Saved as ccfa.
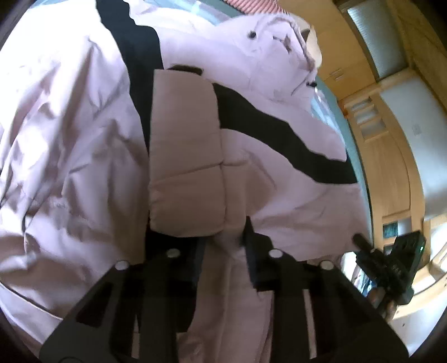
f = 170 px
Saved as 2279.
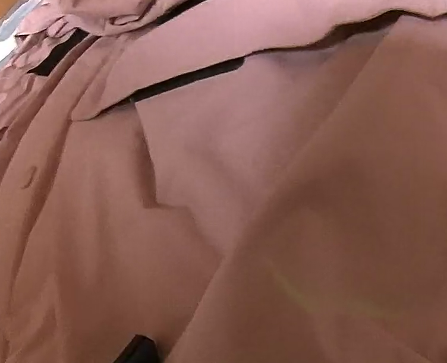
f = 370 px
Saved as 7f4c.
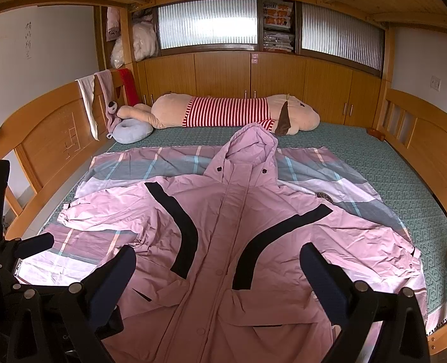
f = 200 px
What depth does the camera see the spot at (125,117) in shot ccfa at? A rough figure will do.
109 millimetres

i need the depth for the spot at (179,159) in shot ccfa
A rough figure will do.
105 millimetres

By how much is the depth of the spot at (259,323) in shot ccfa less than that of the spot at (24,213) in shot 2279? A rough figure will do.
82 millimetres

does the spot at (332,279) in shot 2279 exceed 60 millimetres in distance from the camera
Yes

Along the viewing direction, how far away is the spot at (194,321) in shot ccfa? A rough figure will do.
89 millimetres

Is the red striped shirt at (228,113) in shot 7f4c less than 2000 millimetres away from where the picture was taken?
Yes

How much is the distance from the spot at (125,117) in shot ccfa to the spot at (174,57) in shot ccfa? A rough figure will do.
89 millimetres

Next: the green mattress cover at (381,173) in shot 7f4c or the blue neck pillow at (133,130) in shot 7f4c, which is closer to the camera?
The green mattress cover

